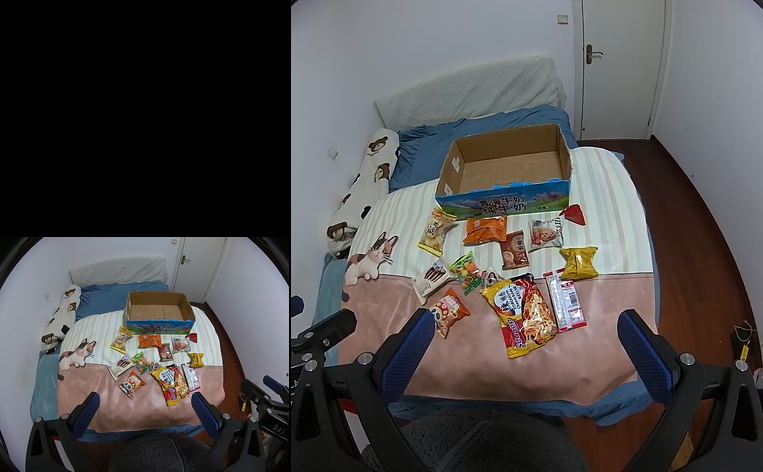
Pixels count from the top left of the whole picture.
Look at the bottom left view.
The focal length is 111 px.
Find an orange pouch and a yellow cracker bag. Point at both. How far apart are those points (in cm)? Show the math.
Orange pouch: pixel (150, 341), depth ≈ 49.5 cm
Yellow cracker bag: pixel (121, 339), depth ≈ 48.2 cm
Difference across the image ≈ 12.9 cm
Depth difference = 49.5 - 48.2 = 1.3 cm
Total distance = √(difference across the image² + depth difference²) = √(12.9² + 1.3²) = 13.0 cm
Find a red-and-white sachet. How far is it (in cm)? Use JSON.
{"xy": [191, 379], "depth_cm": 43.6}
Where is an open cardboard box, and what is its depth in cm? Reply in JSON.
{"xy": [160, 328], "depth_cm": 48.3}
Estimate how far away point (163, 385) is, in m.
0.427
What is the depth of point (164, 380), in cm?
42.2
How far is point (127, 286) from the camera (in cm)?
126.2
